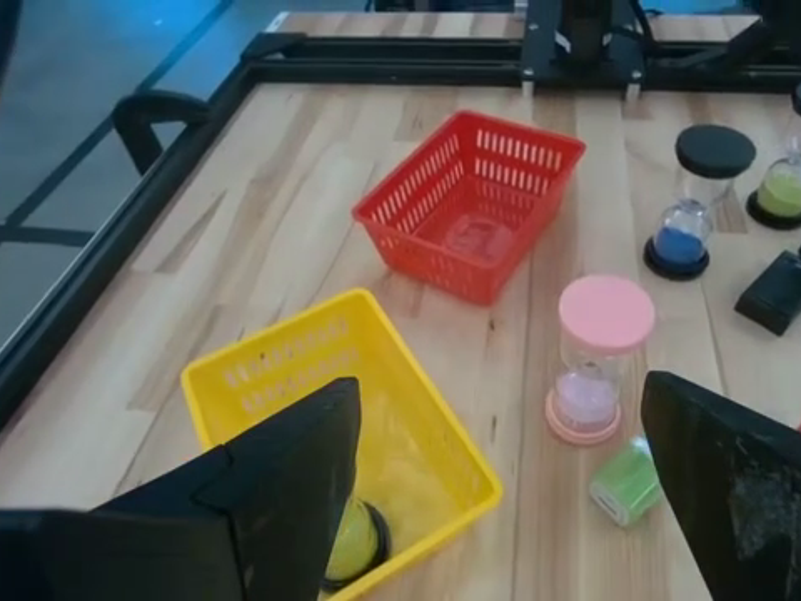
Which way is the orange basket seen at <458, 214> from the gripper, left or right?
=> left
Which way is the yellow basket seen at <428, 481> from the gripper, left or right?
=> left
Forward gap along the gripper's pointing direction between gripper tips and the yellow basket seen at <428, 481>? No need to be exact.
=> 154mm
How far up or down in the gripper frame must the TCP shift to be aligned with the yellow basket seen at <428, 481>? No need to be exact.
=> down: 140mm
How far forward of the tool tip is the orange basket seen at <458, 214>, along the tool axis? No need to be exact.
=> 355mm
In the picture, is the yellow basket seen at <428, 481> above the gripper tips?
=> no
